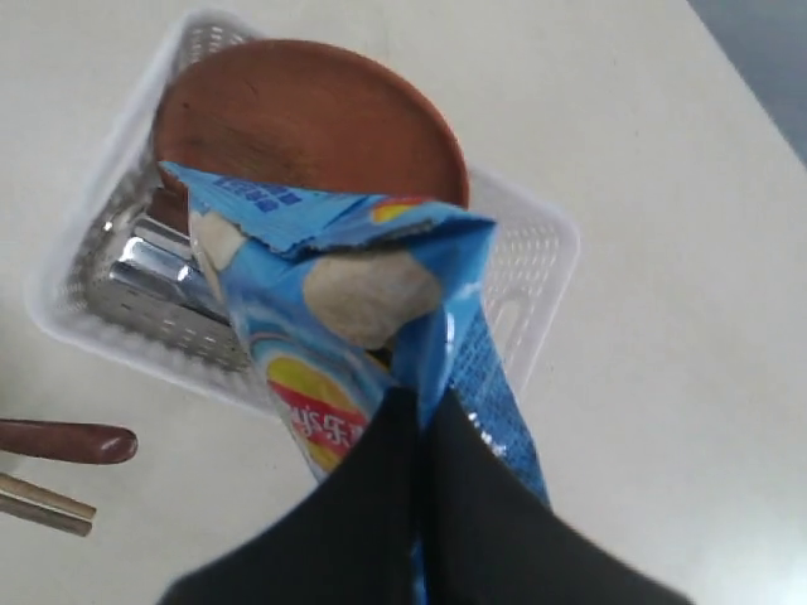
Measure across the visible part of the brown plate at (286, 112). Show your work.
Actual span ≈ 12.5 cm
Edge pixels: (165, 95), (451, 133)
Apparent span = √((451 − 165)² + (133 − 95)²) = 289 px
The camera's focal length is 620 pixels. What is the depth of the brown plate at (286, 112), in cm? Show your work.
Depth = focal length × actual span / apparent span = 620 × 12.5 / 289 = 26.8 cm
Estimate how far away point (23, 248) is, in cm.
30.7
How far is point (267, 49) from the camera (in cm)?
26.0
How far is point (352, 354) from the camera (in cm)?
13.0
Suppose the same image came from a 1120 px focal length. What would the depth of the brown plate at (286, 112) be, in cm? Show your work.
Depth = focal length × actual span / apparent span = 1120 × 12.5 / 289 = 48.4 cm
